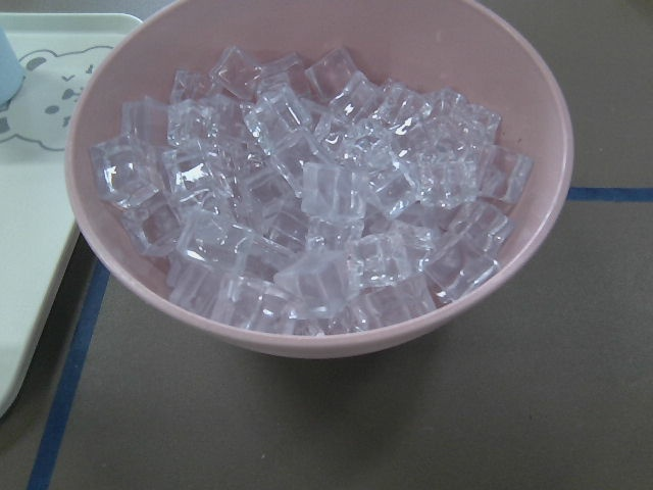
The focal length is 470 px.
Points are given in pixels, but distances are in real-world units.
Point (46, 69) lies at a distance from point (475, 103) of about 310 mm.
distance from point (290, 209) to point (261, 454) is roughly 113 mm
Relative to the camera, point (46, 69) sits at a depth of 351 mm.
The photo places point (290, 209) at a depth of 214 mm.
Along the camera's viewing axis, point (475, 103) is 242 mm out.
